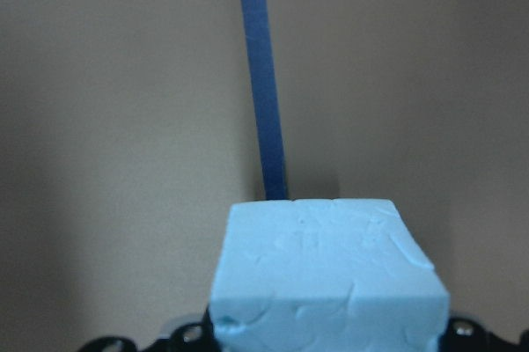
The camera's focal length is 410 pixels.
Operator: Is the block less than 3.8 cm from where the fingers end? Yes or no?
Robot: no
